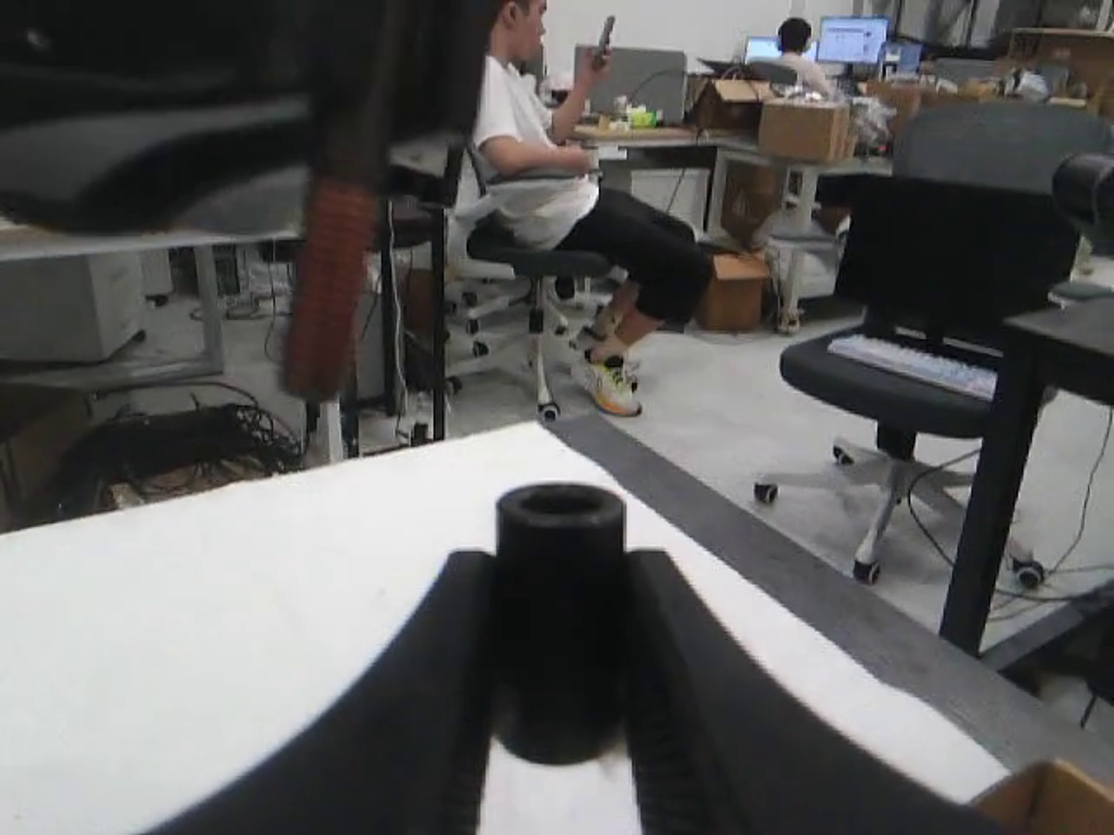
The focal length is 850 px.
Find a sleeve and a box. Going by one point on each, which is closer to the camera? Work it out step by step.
Sleeve: at (496, 112), depth ≈ 228.0 cm
Box: at (728, 308), depth ≈ 335.7 cm
Depths: 228.0 < 335.7
Answer: sleeve
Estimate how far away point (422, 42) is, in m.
0.103
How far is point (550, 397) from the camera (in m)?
2.685
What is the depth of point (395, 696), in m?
0.080
